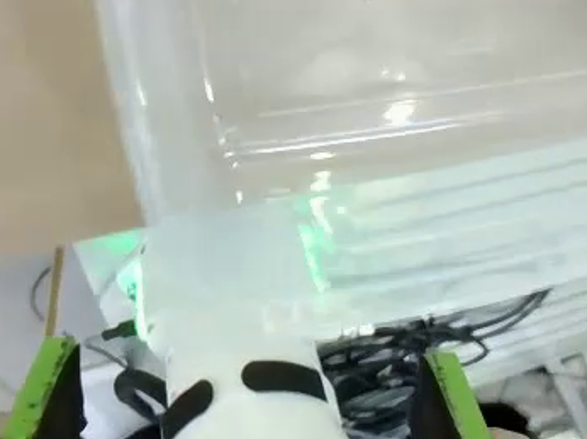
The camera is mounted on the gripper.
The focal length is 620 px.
**Can you tell if the spot at (214,387) is more than 85 cm away from the camera?**
no

**Do you think the spot at (148,129) or the spot at (194,356) is closer to the camera?**
Closer: the spot at (148,129)

**Range to the spot at (289,350), in centimetres?**
Roughly 38.5 cm.

**Of the two, the spot at (173,317) and the spot at (331,358), which one is farther back?**
I think the spot at (331,358).

**how far away is the spot at (414,0) from the camera in this shot
I need it in centimetres.**
The spot at (414,0) sits about 28.2 cm away.

**What's the length of the vector from the spot at (414,0) to the spot at (331,358), in centimetres?**
Roughly 43.0 cm in a straight line.

**How far is the spot at (148,129) located from the spot at (173,317), in centimetres?**
The distance is about 17.5 cm.

